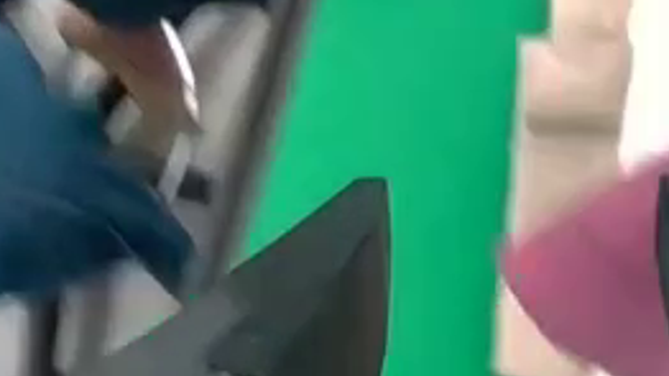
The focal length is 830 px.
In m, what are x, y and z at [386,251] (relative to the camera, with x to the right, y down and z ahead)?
(0.007, 0.008, 0.103)

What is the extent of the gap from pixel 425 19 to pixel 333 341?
28.5 centimetres

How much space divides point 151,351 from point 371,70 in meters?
0.288

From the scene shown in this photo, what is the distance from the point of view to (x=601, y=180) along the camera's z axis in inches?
11.21

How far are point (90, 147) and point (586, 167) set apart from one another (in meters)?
0.404

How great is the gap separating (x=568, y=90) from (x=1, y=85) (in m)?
0.407

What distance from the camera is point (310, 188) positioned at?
0.342 meters

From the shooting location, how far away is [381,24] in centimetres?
35.0

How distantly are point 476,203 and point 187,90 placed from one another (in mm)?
753

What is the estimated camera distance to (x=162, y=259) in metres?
0.683

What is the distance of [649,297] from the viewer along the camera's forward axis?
0.471 ft

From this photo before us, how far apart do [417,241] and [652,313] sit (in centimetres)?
18.3

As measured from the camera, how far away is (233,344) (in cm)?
6.7

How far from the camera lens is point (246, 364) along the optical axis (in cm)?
6.4

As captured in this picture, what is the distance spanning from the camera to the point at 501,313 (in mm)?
311

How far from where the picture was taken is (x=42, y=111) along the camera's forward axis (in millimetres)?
575

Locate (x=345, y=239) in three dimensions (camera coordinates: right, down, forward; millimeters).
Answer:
(1, 5, 85)

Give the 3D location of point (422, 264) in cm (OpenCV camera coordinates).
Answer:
(3.5, 2.9, 32.4)
